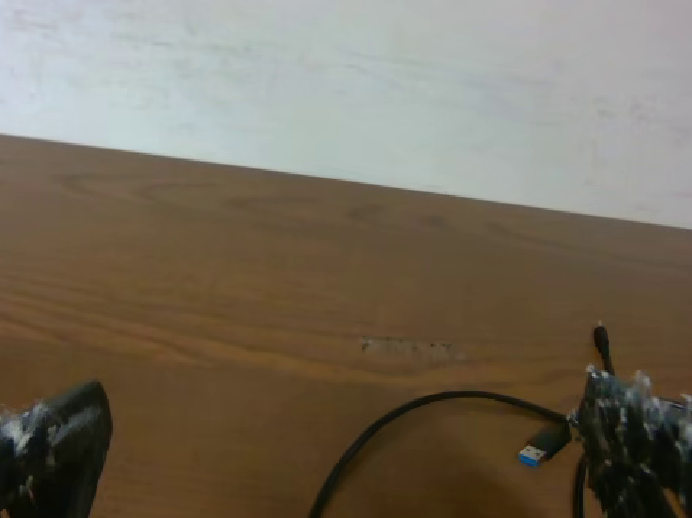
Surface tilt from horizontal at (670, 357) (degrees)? 0°
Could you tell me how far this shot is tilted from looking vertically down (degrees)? 58°
